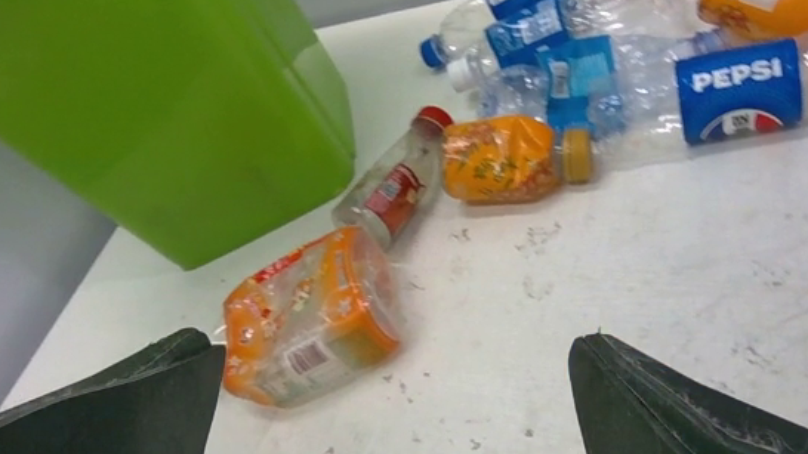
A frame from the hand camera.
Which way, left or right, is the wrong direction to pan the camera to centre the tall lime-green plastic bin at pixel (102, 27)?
Right

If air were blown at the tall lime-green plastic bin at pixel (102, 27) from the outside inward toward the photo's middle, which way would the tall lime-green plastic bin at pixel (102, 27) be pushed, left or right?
Right

